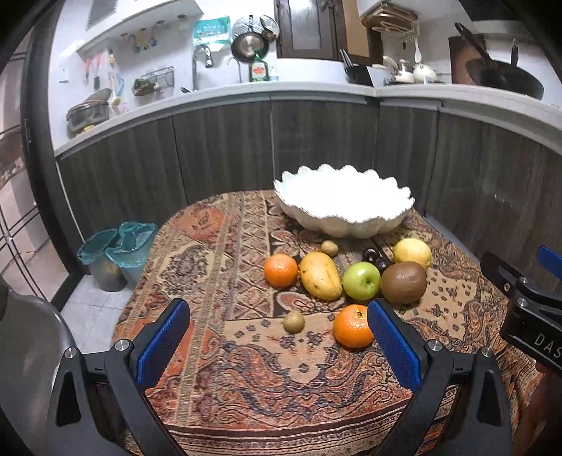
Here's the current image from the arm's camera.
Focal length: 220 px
Prompt: Pick the farther one: pixel column 115, row 132 or pixel column 287, row 248.
Response: pixel column 115, row 132

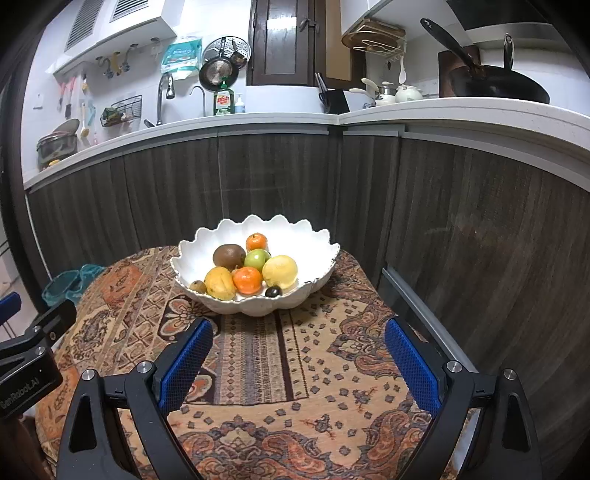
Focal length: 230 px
Prompt: Pick the farther one: pixel column 409, row 195 or pixel column 452, row 340.
Response: pixel column 409, row 195

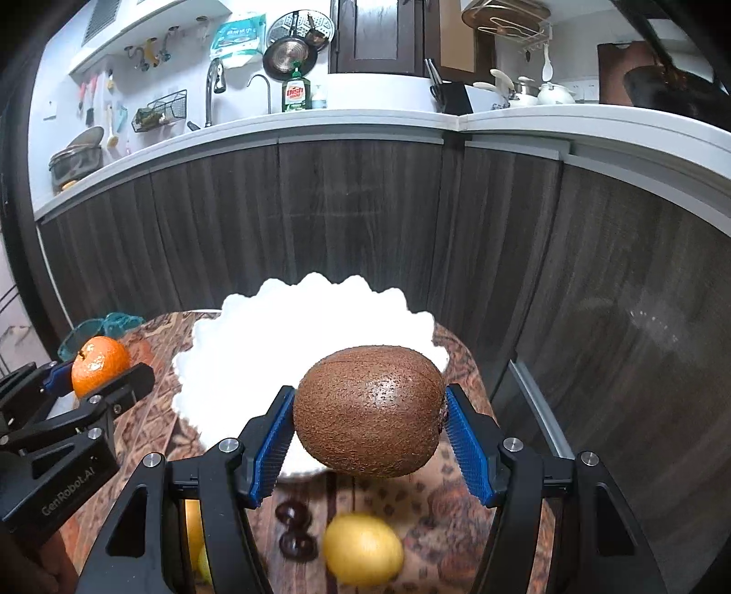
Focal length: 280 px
Prompt: Pick the farther one: pixel column 153, row 256 or pixel column 152, row 326.
Response: pixel column 153, row 256

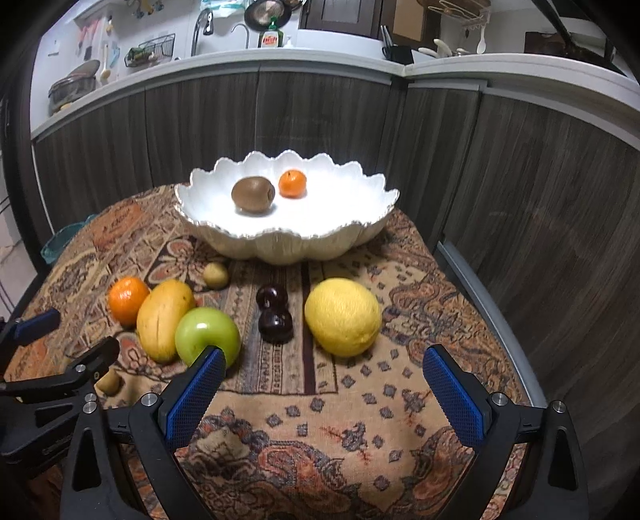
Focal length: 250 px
Prompt: Pick the farther one: pixel column 186, row 260 or pixel column 358, row 327.
Response: pixel column 186, row 260

